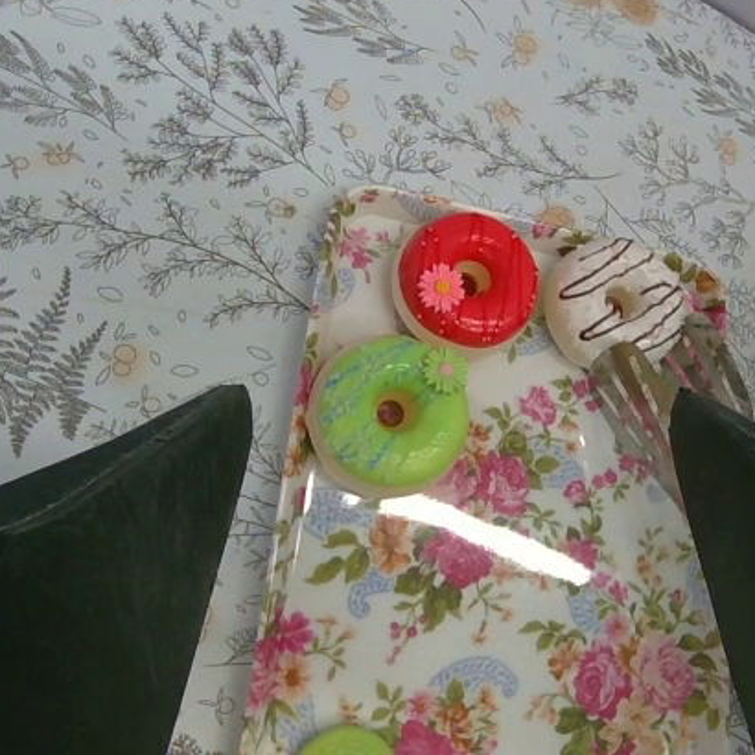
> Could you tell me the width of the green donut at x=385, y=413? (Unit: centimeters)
6.6 cm.
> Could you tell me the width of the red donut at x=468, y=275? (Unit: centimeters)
6.5 cm.
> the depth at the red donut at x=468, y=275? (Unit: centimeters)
32.9 cm.
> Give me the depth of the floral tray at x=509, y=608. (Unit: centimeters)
32.0 cm.
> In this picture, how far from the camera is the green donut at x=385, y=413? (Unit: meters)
0.298 m.
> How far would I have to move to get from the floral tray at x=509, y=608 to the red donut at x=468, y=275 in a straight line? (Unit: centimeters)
15.0 cm.
